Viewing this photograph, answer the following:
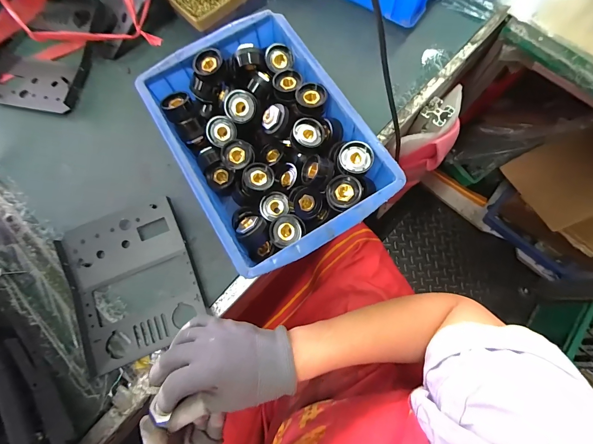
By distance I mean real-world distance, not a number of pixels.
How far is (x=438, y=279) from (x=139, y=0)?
44.21 inches

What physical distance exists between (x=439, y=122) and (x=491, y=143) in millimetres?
664

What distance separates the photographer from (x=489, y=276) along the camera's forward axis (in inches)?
42.01

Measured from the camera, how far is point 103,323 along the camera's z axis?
1.219 ft

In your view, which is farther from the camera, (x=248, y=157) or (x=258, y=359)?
(x=248, y=157)

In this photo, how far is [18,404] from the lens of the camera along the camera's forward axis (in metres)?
0.303

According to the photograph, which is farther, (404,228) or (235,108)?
(404,228)

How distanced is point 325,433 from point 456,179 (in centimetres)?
98.9

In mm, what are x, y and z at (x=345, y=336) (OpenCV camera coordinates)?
(51, 120, 310)

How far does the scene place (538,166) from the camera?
84.7 cm

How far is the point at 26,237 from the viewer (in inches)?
16.10

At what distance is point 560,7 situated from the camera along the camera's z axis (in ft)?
1.568

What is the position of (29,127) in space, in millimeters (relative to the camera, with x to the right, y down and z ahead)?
(-393, -138, 435)

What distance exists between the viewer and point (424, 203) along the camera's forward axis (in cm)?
116.2

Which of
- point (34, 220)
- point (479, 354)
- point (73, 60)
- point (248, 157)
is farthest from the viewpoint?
point (73, 60)

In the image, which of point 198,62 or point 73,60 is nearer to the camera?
point 198,62

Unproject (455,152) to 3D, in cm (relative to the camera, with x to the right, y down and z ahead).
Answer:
(54.7, -23.9, 101.7)

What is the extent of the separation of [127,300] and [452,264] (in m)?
1.075

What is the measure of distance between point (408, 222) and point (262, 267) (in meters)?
0.969

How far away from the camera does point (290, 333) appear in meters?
0.309

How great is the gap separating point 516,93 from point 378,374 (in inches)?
45.73

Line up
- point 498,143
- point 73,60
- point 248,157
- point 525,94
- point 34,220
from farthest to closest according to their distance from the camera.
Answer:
point 525,94
point 498,143
point 73,60
point 34,220
point 248,157

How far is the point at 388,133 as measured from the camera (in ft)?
1.396
